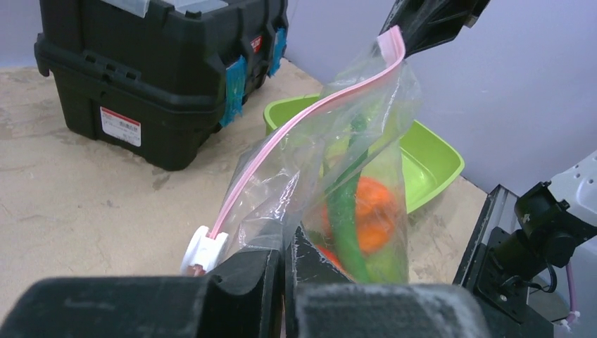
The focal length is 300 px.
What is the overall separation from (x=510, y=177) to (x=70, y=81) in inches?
33.29

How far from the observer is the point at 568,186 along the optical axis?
0.386 metres

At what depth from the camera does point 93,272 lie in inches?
11.45

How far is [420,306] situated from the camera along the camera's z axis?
0.102ft

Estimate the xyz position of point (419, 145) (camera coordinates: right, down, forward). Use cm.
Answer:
(25.0, -5.3, 64.8)

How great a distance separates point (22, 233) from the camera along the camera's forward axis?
0.973ft

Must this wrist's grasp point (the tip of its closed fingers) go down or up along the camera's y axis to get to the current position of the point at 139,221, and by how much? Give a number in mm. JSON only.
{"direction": "down", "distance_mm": 34}

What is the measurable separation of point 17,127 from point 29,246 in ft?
0.648

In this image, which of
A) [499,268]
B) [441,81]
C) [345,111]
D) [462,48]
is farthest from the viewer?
[441,81]

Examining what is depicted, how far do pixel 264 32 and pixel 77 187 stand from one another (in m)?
0.365

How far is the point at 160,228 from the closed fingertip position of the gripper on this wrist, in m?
0.260

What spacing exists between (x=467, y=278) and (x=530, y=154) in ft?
1.278

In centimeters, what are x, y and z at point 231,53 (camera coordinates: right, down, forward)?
(-9.6, -15.7, 40.7)

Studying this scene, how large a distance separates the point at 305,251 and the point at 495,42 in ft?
2.431

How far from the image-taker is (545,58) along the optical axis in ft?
1.963

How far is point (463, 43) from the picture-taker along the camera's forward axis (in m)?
0.674

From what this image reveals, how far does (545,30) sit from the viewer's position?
0.585 m

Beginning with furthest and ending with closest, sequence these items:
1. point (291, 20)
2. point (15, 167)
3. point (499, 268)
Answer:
point (291, 20) > point (499, 268) > point (15, 167)

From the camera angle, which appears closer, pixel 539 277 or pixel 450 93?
pixel 539 277

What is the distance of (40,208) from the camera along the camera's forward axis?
1.052 feet

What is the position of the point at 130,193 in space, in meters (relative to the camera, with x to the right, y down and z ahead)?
(-0.212, 0.029, 0.373)

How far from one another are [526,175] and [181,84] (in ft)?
2.432

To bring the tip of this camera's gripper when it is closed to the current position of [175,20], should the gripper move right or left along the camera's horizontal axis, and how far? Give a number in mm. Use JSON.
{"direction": "left", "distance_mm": 119}

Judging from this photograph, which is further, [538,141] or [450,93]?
[450,93]

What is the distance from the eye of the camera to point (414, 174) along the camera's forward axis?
2.070 feet

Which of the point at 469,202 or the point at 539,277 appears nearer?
the point at 539,277

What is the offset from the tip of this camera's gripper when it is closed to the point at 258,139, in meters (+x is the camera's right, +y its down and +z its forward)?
(-0.071, -0.081, 0.399)
